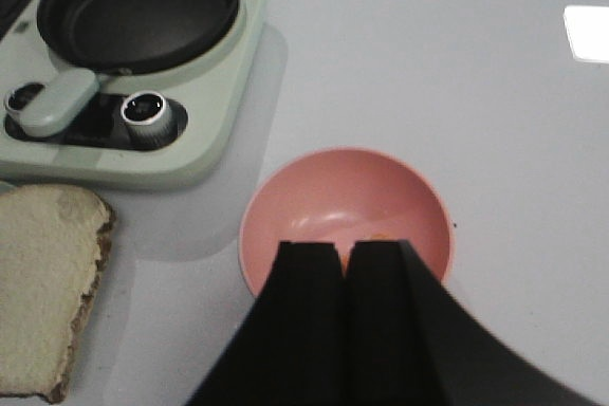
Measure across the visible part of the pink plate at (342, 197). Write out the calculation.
Physical size ≈ 13.3 cm
Edge pixels: (241, 225), (446, 209)
Size in the image = sqrt((446 - 241)^2 + (225 - 209)^2) = 206 px
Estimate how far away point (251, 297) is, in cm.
36.8
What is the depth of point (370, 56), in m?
0.51
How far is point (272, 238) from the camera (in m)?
0.36
